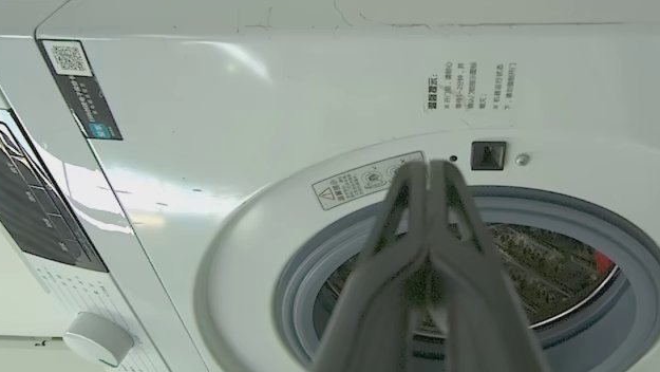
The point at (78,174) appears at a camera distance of 37 cm.
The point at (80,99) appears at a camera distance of 32 cm.
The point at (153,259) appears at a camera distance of 42 cm.
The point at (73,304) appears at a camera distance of 50 cm.
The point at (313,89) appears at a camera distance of 29 cm.
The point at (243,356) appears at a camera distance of 53 cm.
